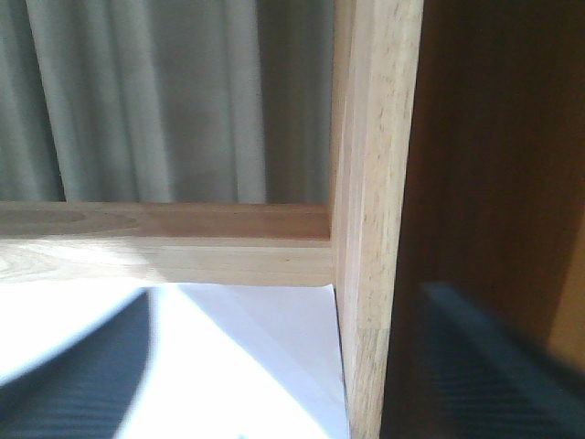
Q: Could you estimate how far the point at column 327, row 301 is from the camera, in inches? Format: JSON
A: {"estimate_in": 14.5}
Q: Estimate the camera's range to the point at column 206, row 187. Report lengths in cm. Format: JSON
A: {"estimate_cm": 64.7}
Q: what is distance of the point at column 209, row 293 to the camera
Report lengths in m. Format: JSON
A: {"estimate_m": 0.382}
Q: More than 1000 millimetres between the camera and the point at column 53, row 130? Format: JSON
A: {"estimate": false}
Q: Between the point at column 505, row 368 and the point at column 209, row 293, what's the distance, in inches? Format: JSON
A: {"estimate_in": 12.5}
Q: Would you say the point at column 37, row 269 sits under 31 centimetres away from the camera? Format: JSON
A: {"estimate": false}
